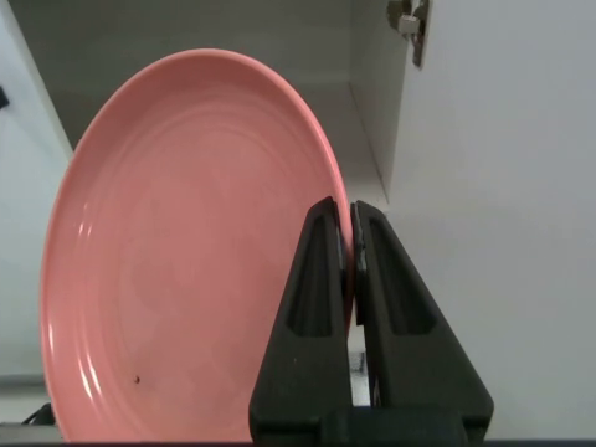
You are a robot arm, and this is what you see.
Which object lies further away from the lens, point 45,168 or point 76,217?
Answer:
point 45,168
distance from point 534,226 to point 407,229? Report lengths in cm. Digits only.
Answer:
22
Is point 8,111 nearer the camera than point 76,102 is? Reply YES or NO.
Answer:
YES.
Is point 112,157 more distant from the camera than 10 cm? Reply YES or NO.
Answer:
YES.
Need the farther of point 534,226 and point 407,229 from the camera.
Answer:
point 407,229
